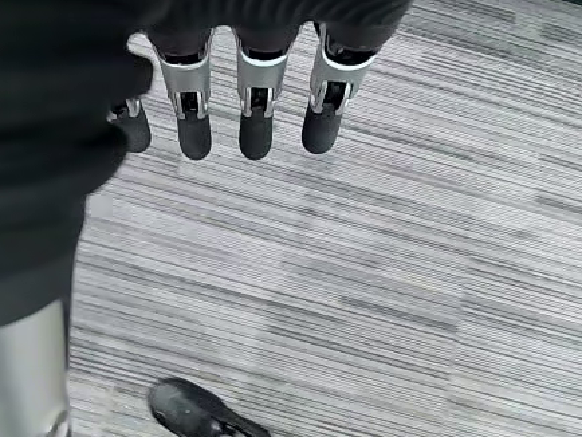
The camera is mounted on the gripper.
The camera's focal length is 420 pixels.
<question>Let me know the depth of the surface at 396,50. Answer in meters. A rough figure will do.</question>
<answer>It's roughly 0.69 m from the lens.</answer>
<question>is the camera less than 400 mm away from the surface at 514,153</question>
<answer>no</answer>
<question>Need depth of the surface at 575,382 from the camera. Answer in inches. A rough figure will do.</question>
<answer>Maybe 26 in.</answer>
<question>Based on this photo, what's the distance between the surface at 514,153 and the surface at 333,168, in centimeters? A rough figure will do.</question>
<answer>Just about 27 cm.</answer>
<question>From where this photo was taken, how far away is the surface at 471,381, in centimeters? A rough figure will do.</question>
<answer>Approximately 62 cm.</answer>
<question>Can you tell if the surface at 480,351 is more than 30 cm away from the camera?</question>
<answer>yes</answer>
